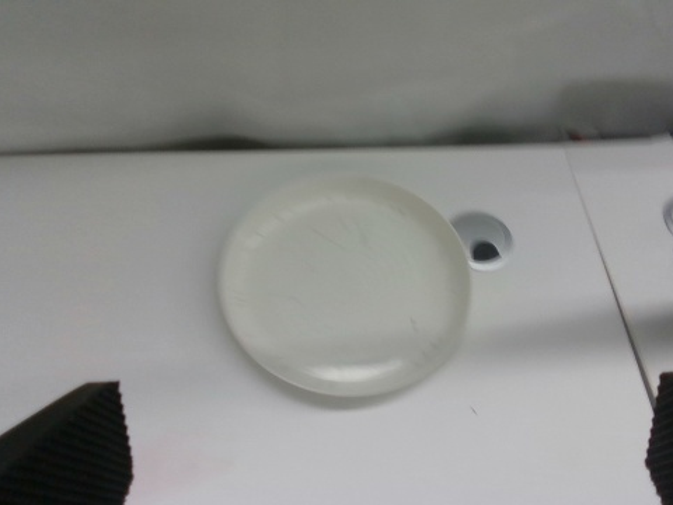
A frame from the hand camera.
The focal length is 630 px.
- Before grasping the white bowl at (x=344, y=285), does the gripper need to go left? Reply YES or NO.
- YES
